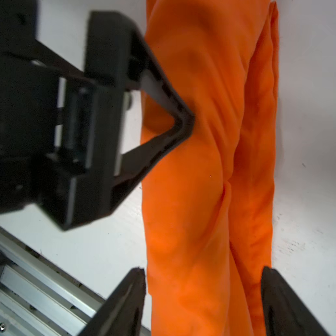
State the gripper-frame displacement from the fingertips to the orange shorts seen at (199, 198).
0.1 centimeters to the right, 0.9 centimeters up and 4.3 centimeters forward.
